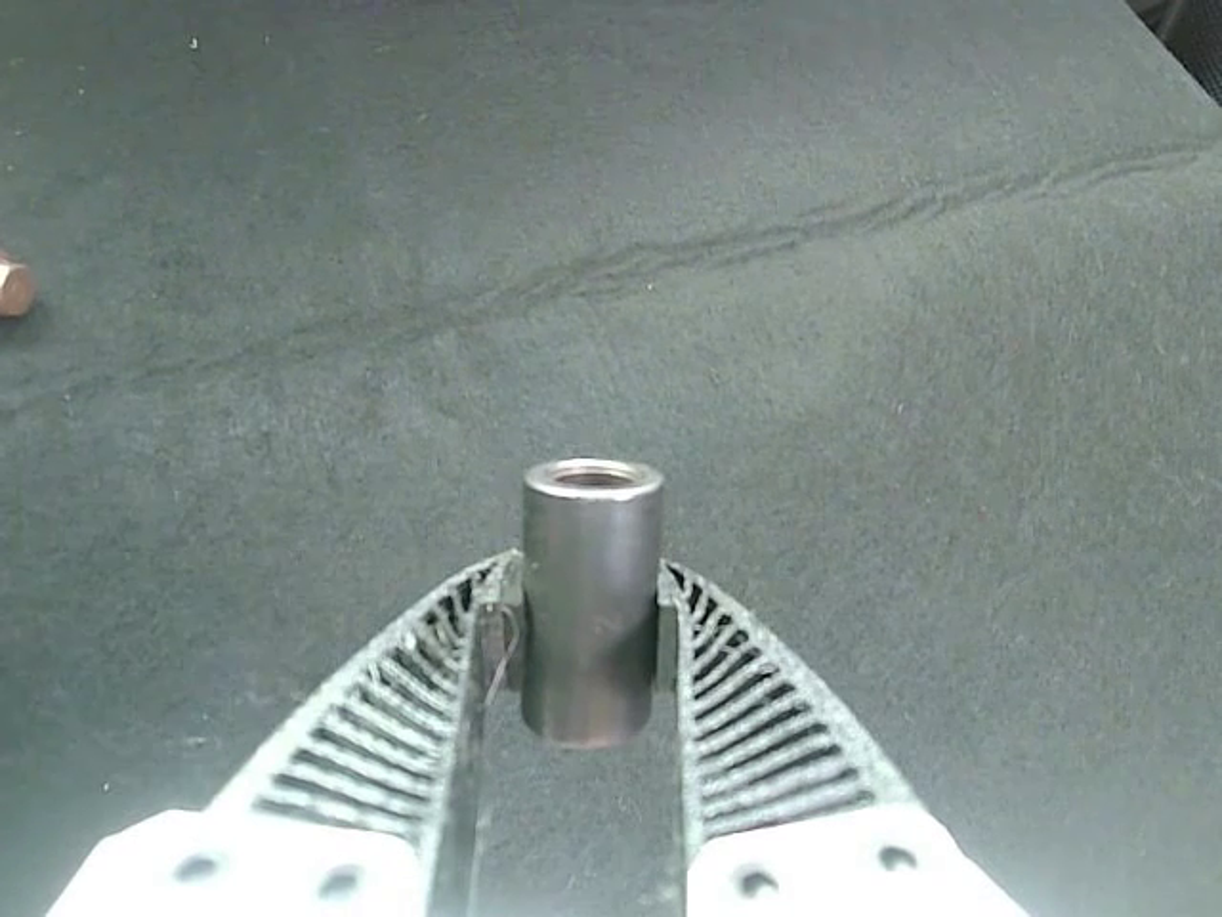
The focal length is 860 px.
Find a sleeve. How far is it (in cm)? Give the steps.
Position in the image: (590, 593)
Opposite edges: (590, 748), (593, 459)
Size in the image = √((593 − 590)² + (748 − 459)²) = 289 px
True size ≈ 4.2 cm
Depth = focal length × true size ÷ size in the image = 860 × 4.2 ÷ 289 = 12.5 cm
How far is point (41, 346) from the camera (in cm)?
24.3
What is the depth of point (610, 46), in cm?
35.9
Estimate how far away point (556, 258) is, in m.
0.300
